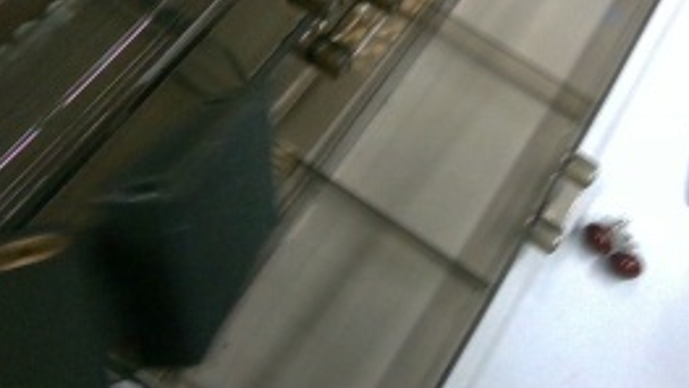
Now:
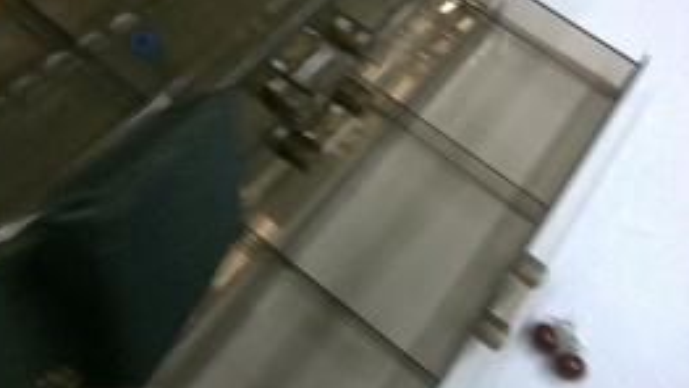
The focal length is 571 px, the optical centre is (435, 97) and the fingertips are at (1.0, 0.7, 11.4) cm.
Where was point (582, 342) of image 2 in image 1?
[637, 240]
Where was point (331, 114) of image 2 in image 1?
[359, 14]
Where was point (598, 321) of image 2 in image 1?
[653, 217]
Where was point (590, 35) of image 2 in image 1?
out of view
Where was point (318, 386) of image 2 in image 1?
[367, 299]
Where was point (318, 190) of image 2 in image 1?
[350, 100]
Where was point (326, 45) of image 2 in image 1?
out of view
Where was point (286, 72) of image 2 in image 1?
out of view
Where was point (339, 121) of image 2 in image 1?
[368, 22]
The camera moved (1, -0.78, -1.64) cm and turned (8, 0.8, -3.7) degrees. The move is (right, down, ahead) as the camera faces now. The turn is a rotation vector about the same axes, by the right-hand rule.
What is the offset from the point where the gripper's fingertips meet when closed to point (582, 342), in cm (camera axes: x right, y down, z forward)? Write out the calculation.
In image 1: (637, 240)
Lens distortion: small
Corrected for the turn = (637, 240) rotated by (-8, -0.8, 3.7) degrees = (625, 341)
Disparity in x = 625 - 582 = 43 px
Pixels from centre = 625 - 435 = 190 px
Depth = (focal length * move right - pixels from centre * move ahead) / disparity = (571 * 1 - 190 * (-1.64)) / 43 = (571 - (-311.6)) / 43 = 882.6 / 43 = 20.5 cm
Right of the camera = (x - centre x) * depth / focal length = (582 - 435) * 20.5 / 571 = 5.3 cm
Down from the camera = (y - centre y) * depth / focal length = (342 - 97) * 20.5 / 571 = 8.8 cm
Offset = (right, down, depth) - fingertips = (5.3, 8.8, 20.5) - (1.0, 0.7, 11.4) = (4.3, 8.1, 9.1) cm
If I closed now, would that point be between the fingertips? no
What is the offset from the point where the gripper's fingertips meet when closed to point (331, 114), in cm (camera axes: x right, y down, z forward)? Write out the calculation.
In image 1: (359, 14)
Lens distortion: small
Corrected for the turn = (359, 14) rotated by (-8, -0.8, 3.7) degrees = (355, 89)
Disparity in y = 89 - 114 = -25 px
Pixels from centre = 89 - 97 = -8 px
Depth = (focal length * move down - pixels from centre * move ahead) / disparity = (571 * (-0.78) - (-8) * (-1.64)) / (-25) = (-445.38 - 13.12) / (-25) = -458.5 / (-25) = 18.3 cm
Right of the camera = (x - centre x) * depth / focal length = (331 - 435) * 18.3 / 571 = -3.3 cm
Down from the camera = (y - centre y) * depth / focal length = (114 - 97) * 18.3 / 571 = 0.5 cm
Offset = (right, down, depth) - fingertips = (-3.3, 0.5, 18.3) - (1.0, 0.7, 11.4) = (-4.3, -0.2, 6.9) cm
If I closed now, would that point be between the fingertips? no
